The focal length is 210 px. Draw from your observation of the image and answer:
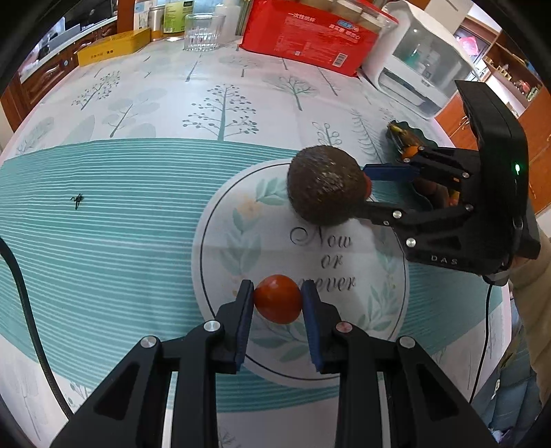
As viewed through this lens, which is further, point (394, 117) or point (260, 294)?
point (394, 117)

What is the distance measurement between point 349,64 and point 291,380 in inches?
22.61

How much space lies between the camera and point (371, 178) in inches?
7.68

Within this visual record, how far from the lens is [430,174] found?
151 millimetres

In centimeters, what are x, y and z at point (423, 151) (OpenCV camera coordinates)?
(14.8, -8.1, 16.1)

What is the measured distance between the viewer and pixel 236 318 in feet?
0.270

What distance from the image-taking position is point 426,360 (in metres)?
0.049

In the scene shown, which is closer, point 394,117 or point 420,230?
point 420,230

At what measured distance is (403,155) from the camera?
244mm

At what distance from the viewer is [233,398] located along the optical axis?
10.7 centimetres

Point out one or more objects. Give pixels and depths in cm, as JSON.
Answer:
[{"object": "small red-orange fruit", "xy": [277, 298], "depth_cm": 10.5}, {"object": "white round mat", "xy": [238, 248], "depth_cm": 15.1}, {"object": "dark avocado", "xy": [325, 186], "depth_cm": 13.3}]

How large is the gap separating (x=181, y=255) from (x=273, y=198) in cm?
8.7

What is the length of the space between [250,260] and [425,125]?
59.4 centimetres

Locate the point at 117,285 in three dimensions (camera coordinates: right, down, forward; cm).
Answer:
(-10.9, 3.7, 11.5)

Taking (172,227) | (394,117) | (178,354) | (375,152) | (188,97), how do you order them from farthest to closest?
(394,117) → (375,152) → (188,97) → (172,227) → (178,354)

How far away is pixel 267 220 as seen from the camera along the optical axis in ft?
0.548

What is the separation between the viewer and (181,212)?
0.494 feet

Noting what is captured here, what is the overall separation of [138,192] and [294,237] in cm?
13.5
